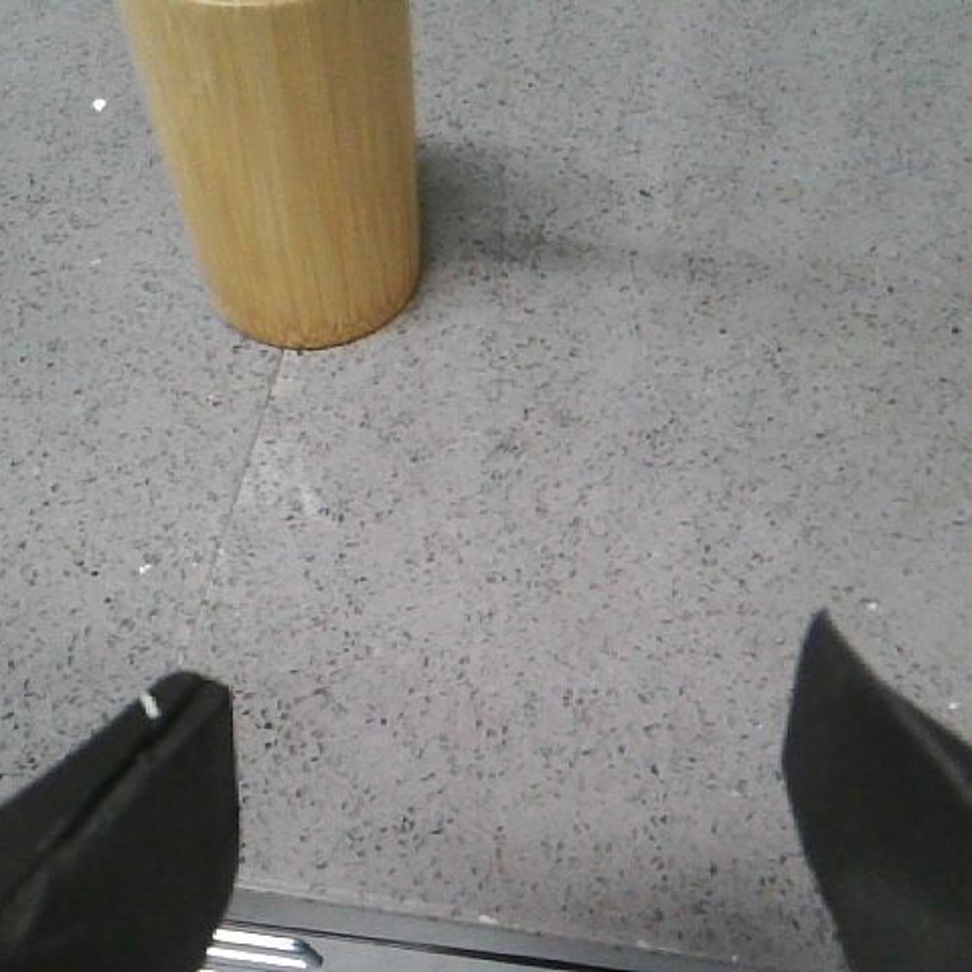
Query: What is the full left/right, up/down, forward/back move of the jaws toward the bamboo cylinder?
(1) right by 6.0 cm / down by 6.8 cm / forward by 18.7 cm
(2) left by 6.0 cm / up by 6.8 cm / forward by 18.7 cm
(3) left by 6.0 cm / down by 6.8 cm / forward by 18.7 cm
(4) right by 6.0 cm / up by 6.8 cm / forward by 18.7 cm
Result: 2
